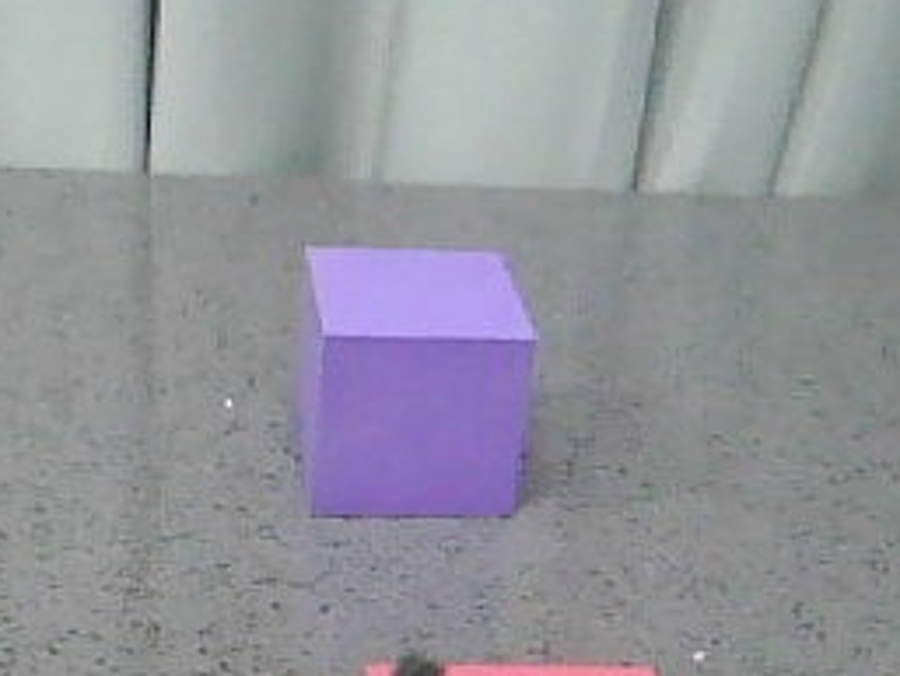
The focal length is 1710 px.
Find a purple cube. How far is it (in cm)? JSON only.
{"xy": [414, 330], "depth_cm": 47.6}
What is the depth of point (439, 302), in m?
0.493
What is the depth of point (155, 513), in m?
0.494
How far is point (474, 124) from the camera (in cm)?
73.2
